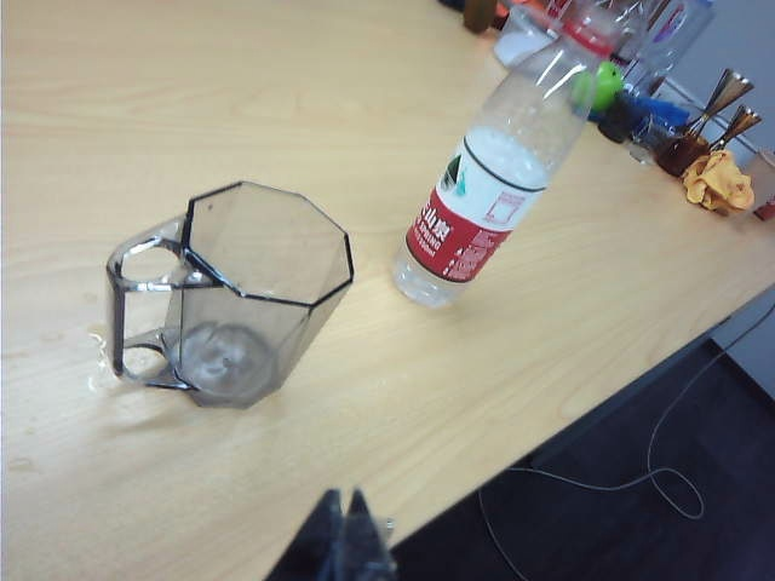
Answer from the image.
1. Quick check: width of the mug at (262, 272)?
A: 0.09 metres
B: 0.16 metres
A
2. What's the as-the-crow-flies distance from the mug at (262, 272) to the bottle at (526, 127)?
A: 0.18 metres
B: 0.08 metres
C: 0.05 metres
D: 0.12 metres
A
